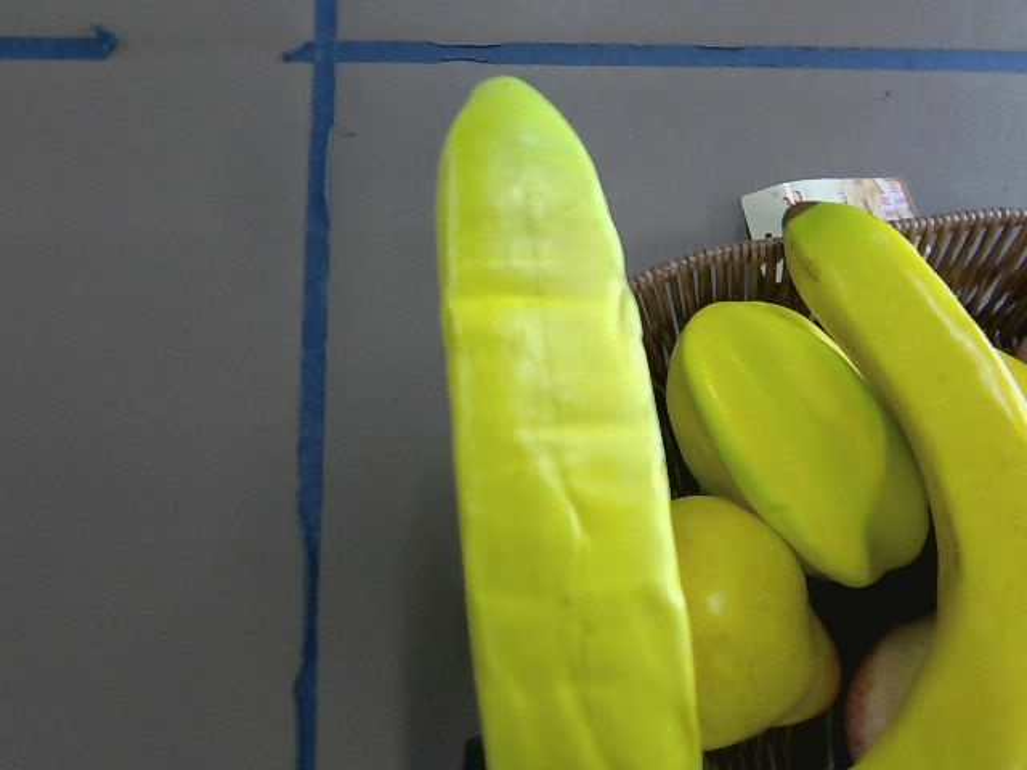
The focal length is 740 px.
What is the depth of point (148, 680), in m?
0.277
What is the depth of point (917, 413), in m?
0.208
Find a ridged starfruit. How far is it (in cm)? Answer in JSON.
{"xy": [795, 435], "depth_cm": 22.3}
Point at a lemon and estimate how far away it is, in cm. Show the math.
Location: (746, 616)
Endpoints: (743, 509), (771, 725)
Size in pixels = √((771 - 743)² + (725 - 509)²) = 218 px
True size ≈ 6.2 cm
Depth = focal length · true size / size in pixels = 740 · 6.2 / 218 = 21.0 cm
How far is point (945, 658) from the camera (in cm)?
18.9
